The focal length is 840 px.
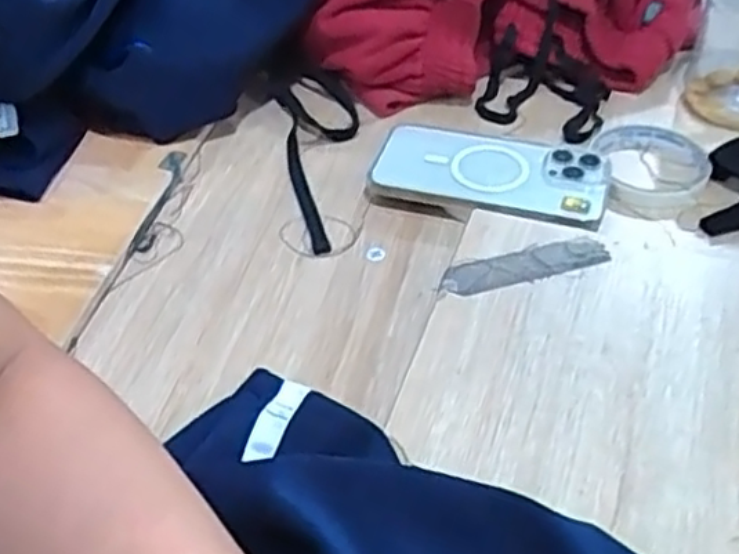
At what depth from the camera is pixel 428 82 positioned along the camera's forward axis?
67.2cm

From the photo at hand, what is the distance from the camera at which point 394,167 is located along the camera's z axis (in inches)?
23.41

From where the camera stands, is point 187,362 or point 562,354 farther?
point 187,362

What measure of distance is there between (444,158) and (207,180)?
175 mm

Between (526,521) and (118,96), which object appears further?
(118,96)

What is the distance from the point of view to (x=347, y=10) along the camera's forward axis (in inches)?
26.23

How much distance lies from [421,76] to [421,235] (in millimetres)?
158

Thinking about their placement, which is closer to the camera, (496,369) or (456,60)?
(496,369)

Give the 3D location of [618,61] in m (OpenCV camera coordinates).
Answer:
(0.204, -0.177, 0.691)

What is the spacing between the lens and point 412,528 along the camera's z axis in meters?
0.355

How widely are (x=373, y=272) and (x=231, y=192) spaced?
0.132 meters

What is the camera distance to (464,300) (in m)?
0.475

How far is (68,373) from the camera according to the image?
0.325 m

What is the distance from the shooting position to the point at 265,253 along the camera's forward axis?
1.877 ft

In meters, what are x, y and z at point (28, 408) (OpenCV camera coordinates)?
(-0.122, 0.047, 0.301)

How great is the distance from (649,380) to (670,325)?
4.3 centimetres

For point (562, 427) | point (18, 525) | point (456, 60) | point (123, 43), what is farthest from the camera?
point (456, 60)

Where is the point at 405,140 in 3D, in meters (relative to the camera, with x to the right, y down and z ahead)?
(0.027, -0.102, 0.625)

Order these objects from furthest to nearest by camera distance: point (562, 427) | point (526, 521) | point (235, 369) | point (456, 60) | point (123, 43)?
1. point (456, 60)
2. point (123, 43)
3. point (235, 369)
4. point (562, 427)
5. point (526, 521)

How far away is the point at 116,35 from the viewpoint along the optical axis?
601 millimetres

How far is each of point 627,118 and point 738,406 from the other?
12.55 inches

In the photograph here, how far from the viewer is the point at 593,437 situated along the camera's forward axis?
1.335 ft

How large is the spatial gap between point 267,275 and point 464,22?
28.1 centimetres
